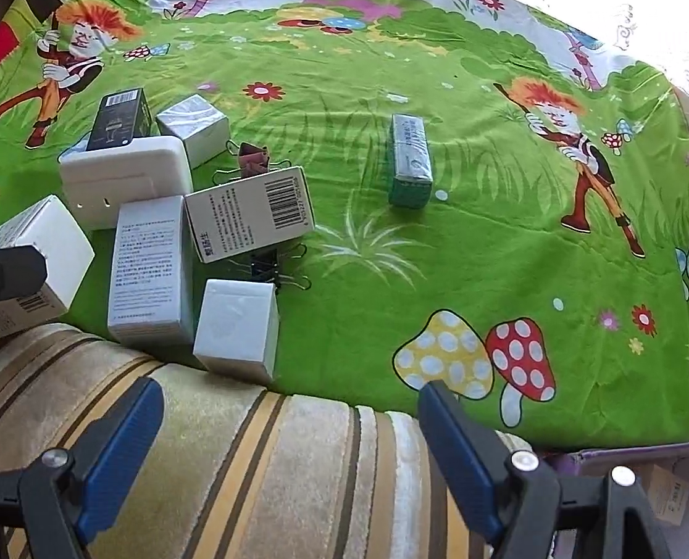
What's the depth of the lone green box @ (410,158) in this frame? Give it in millimeters. A rough figure will do. Number only.
251
how far away is the black box @ (120,126) from the tall white box @ (150,271)
Give it in millimeters. A rough figure will do. Number only.
134
Say the depth of the tall white box @ (150,271). Give it in millimeters. A rough figure will do. Number only.
186
Has the barcode box @ (249,214) got more than 92 millimetres of space between it and the camera? True or false?
true
Determine the distance from the white flat case @ (126,177) to the surface at (413,192). Give it in millimeters. A rough figure will do. Number only.
187
Find the distance between the black box @ (120,126) and the camera. Give it in millimeters. A rough figure will do. Number only.
231
Is the surface at (413,192) nearer to the camera than the white flat case @ (126,177), or the other way round?
white flat case @ (126,177)
Depth check: is the silvery box @ (193,128) in front of the small white box @ (236,326) from the camera's point of view? True or false?
false
